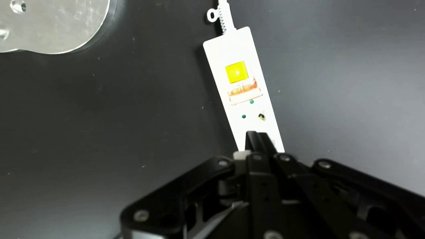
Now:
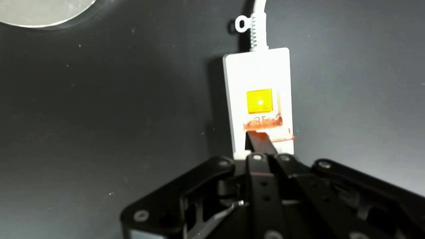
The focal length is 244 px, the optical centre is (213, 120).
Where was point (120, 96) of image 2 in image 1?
[134, 90]
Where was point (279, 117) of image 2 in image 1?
[255, 81]
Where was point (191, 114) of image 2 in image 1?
[190, 94]
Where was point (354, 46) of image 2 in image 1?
[311, 12]
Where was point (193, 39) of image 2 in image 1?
[179, 35]
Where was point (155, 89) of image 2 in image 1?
[159, 79]
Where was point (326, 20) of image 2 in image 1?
out of view
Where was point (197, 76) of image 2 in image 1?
[189, 63]
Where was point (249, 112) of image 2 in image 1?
[230, 82]
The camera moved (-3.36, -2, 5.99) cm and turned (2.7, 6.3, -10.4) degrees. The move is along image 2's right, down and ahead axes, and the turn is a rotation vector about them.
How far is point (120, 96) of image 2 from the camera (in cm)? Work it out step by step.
In image 1: (134, 90)
Lens distortion: small
Corrected for the turn = (134, 90) rotated by (-2.7, -6.3, 10.4) degrees = (110, 84)
Disparity in y = 84 - 96 = -12 px
Pixels from centre = 84 - 120 = -36 px
Depth = (focal length * move down - pixels from centre * move ahead) / disparity = (244 * (-2) - (-36) * 5.99) / (-12) = (-488 - (-215.64)) / (-12) = -272.36 / (-12) = 22.7 cm
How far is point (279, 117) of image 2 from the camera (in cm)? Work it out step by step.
In image 1: (255, 81)
Lens distortion: small
Corrected for the turn = (255, 81) rotated by (-2.7, -6.3, 10.4) degrees = (233, 99)
Disparity in x = 233 - 279 = -46 px
Pixels from centre = 233 - 213 = 20 px
Depth = (focal length * move right - pixels from centre * move ahead) / disparity = (244 * (-3.36) - 20 * 5.99) / (-46) = (-819.84 - 119.8) / (-46) = -939.64 / (-46) = 20.4 cm
